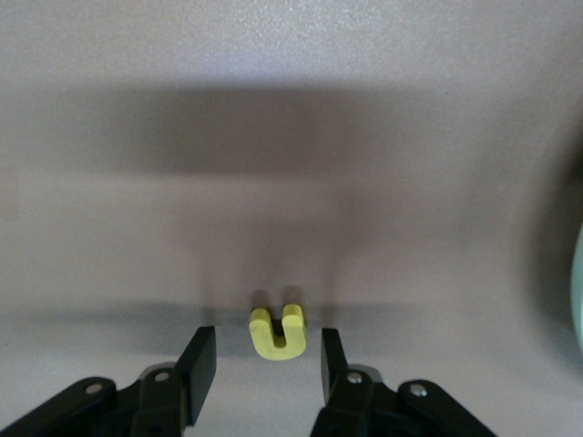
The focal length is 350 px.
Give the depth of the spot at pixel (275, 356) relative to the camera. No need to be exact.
Somewhere near 16 cm.

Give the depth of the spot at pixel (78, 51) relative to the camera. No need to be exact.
Somewhere near 12 cm.

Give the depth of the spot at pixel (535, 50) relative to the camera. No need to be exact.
Somewhere near 12 cm.

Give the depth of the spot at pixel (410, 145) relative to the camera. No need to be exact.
Somewhere near 13 cm.

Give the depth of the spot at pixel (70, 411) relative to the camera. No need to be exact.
Somewhere near 10 cm.

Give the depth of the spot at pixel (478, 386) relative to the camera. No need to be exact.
Somewhere near 17 cm.

